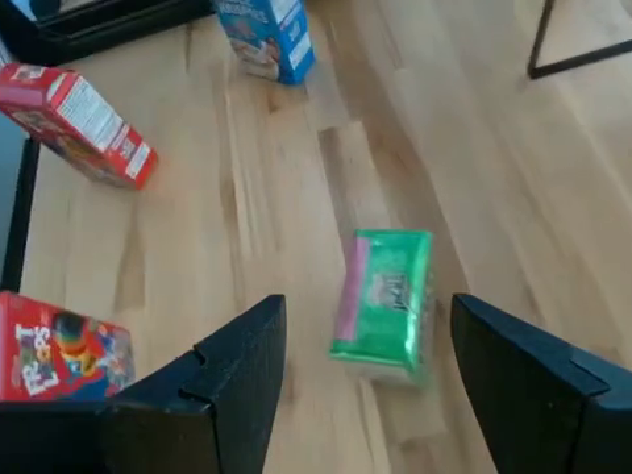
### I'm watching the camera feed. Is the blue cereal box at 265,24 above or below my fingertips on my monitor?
above

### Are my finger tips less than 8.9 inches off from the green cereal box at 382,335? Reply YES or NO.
YES

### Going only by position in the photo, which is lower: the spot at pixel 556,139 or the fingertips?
the fingertips

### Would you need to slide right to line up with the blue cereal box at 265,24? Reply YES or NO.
NO

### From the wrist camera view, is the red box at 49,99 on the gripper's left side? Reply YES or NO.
YES

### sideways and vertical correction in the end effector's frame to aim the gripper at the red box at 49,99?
left by 23.0 centimetres / up by 4.1 centimetres

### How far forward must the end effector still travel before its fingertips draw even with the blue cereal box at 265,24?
33.0 centimetres

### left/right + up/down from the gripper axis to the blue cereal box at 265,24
left by 7.2 centimetres / up by 10.1 centimetres

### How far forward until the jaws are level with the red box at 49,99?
24.6 centimetres

